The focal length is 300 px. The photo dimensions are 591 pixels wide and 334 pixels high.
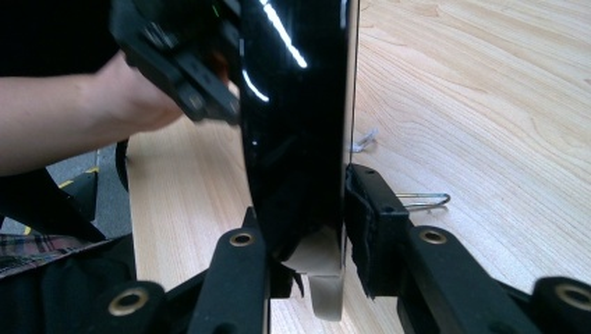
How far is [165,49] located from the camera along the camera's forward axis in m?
0.17

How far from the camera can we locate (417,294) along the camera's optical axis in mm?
68

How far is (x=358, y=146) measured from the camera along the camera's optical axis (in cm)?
28.0

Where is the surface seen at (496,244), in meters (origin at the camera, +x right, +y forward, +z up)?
(0.133, 0.198, -0.051)

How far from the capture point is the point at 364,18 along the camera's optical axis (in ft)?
1.33

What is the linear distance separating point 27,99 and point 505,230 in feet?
1.30

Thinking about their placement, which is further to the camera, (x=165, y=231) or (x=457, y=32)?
(x=457, y=32)

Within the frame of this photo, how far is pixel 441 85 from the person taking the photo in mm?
296

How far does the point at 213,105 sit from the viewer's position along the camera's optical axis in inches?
6.69

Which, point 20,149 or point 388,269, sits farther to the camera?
point 20,149

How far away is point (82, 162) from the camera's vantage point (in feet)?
4.87

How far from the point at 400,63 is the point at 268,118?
0.33 metres

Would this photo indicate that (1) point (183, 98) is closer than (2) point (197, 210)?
Yes

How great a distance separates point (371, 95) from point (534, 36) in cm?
16.9

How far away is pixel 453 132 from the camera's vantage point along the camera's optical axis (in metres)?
0.26

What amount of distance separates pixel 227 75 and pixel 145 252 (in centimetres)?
17.9

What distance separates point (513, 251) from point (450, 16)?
0.29 meters

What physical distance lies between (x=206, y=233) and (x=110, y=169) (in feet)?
4.51

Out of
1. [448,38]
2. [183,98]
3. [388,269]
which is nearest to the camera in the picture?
[388,269]

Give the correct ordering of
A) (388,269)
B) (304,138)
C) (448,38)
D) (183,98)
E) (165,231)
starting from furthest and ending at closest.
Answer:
(448,38), (165,231), (183,98), (388,269), (304,138)

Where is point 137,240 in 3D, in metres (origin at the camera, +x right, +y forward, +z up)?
(-0.150, 0.287, -0.070)

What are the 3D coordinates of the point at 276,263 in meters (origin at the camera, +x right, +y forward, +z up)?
(-0.004, 0.072, -0.023)

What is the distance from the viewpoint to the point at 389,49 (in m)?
0.35
